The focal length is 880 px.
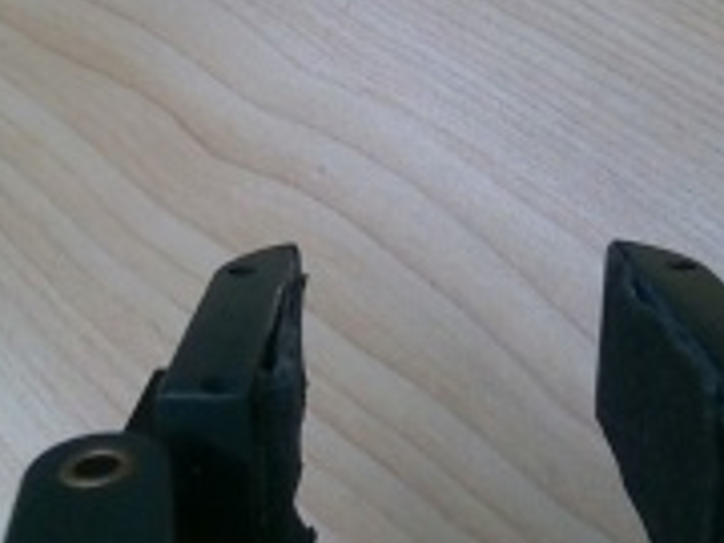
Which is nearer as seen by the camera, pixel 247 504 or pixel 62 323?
pixel 247 504

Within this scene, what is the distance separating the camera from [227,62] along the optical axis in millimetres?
196

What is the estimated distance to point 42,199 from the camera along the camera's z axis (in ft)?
0.624

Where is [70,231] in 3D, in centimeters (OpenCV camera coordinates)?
(-6.2, -0.9, 18.6)

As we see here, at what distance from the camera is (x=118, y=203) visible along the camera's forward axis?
18.7cm

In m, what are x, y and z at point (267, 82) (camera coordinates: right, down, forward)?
(-0.021, -0.042, 0.192)

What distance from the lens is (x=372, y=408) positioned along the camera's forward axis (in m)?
0.162

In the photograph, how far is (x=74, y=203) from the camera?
0.619 ft

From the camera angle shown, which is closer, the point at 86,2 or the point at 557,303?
the point at 557,303

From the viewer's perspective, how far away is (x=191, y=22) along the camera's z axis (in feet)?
0.662

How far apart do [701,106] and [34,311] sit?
14.2cm

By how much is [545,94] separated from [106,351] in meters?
0.103

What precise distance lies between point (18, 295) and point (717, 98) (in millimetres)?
148

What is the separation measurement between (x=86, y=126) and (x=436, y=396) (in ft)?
0.326

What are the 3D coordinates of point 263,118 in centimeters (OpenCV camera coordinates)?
(-2.1, -3.3, 18.9)

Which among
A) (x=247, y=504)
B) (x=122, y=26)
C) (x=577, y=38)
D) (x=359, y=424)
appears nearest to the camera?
(x=247, y=504)

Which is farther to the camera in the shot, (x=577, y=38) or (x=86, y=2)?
(x=86, y=2)

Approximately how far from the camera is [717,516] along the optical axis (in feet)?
0.237

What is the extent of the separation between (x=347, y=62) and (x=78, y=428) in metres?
0.094

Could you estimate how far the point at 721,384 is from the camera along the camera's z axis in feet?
0.233

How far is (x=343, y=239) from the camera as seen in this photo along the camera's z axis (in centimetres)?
17.6

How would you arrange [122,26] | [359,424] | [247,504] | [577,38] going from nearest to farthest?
[247,504]
[359,424]
[577,38]
[122,26]
